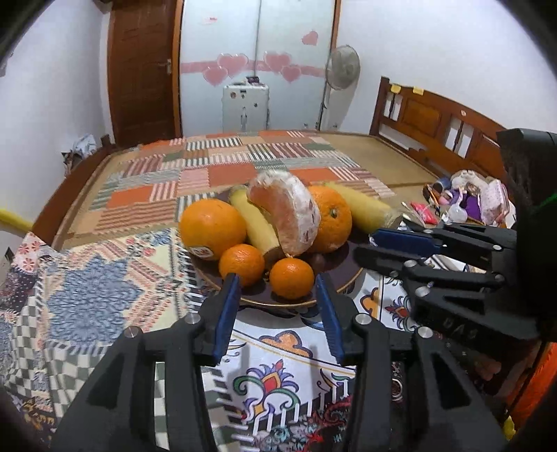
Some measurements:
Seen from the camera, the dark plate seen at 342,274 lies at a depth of 18.4cm.
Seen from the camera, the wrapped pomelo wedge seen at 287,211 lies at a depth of 16.5cm.
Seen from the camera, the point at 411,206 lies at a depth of 70.1cm.
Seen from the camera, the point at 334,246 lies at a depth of 19.2cm.
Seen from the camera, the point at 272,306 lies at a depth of 15.2cm.
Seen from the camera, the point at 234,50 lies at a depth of 140.7cm.
